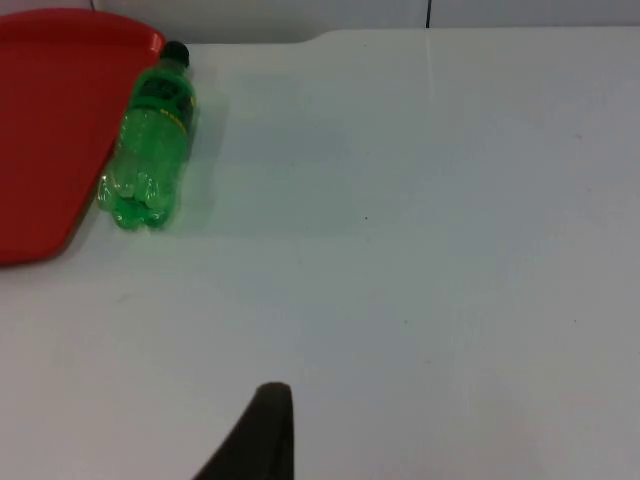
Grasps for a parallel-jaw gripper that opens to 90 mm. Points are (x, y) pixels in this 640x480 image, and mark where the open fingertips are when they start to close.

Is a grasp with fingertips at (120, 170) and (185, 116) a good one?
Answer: No

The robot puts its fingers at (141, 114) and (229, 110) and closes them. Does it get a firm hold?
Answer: No

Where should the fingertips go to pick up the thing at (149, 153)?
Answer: [[107, 145], [200, 143]]

